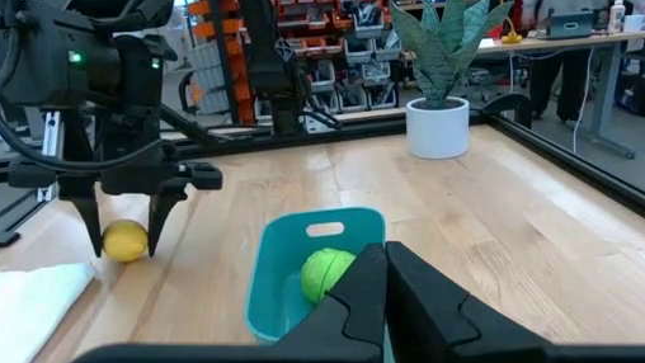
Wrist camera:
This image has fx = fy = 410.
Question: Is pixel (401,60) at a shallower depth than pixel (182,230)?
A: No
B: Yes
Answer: A

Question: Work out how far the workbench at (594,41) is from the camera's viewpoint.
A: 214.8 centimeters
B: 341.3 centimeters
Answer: A

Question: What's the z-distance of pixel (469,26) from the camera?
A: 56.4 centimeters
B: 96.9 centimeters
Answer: A

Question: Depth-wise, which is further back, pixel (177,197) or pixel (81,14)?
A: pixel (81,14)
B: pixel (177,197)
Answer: B

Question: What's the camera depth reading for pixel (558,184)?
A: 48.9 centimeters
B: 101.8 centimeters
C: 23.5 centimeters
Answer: A

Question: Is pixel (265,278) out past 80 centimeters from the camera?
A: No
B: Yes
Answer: A

